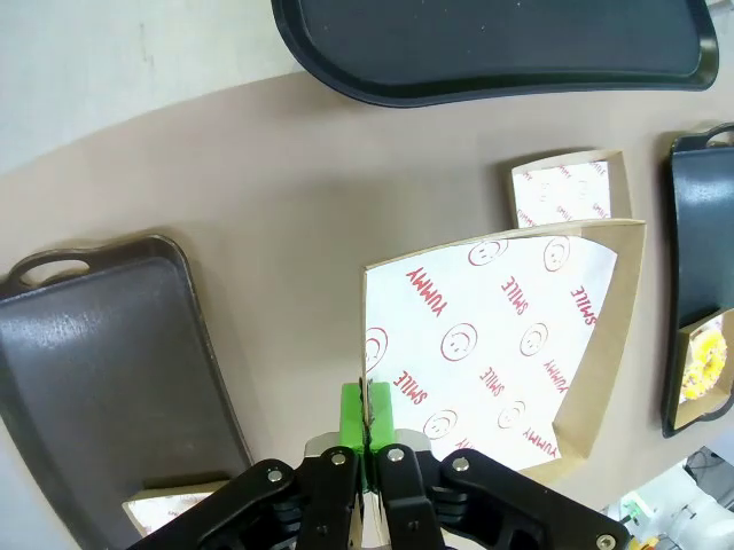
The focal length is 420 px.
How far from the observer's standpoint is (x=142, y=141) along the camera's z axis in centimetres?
30.3

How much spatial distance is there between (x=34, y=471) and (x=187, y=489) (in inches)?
8.04

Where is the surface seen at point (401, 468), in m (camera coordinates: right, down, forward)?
(0.009, 0.046, 0.094)

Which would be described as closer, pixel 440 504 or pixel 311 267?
pixel 440 504

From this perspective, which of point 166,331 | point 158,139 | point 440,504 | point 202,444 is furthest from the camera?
point 202,444

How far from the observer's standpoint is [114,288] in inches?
12.63

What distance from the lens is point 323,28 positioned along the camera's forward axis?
0.303 meters

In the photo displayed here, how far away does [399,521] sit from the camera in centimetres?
7.6

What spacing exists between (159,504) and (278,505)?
365 millimetres

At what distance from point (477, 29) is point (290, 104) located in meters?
0.182

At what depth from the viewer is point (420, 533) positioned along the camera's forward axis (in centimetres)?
7.2

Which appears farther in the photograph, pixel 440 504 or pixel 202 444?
pixel 202 444

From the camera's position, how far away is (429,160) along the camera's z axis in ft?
1.106

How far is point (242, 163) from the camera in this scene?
0.319 m

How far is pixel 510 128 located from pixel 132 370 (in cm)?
41.0

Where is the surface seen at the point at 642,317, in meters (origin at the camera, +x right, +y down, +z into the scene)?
(0.318, 0.043, 0.401)

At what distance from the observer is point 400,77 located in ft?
1.048
